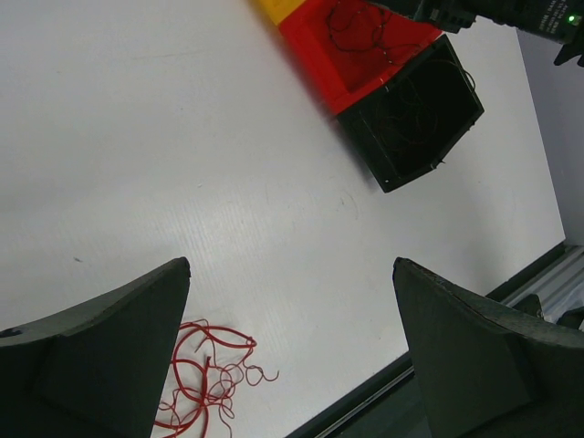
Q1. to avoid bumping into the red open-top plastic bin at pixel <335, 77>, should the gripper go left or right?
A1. Left.

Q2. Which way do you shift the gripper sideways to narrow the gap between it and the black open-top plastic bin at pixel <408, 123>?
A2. Right.

